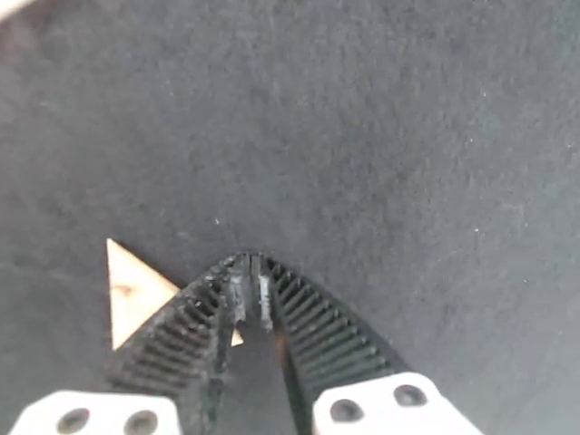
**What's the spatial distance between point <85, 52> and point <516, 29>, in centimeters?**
About 12.8 cm

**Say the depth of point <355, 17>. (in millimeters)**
About 108 mm

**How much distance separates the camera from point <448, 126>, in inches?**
About 5.2 in

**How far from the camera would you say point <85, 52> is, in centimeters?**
About 8.5 cm

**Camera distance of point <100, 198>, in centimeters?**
About 9.7 cm

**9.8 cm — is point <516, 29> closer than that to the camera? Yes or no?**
No

